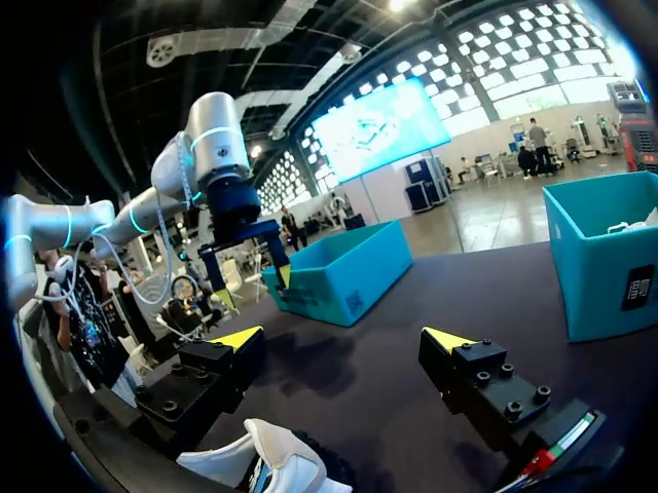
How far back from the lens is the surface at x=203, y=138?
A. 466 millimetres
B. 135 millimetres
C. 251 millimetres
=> C
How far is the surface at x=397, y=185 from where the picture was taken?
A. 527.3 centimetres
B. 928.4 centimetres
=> A
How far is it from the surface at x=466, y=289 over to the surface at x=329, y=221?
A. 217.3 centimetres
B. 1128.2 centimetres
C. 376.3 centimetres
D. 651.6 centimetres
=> D
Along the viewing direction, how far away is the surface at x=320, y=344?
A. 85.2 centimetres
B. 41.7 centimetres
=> B
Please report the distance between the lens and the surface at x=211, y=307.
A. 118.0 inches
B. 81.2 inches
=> A
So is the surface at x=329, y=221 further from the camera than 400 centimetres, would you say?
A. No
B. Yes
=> B
